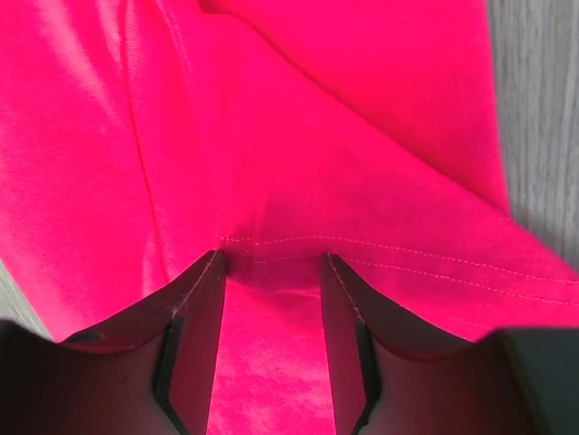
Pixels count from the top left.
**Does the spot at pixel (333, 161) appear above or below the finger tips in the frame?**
above

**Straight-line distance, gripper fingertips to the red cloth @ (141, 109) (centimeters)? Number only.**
6.6

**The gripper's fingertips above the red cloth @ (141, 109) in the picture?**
no

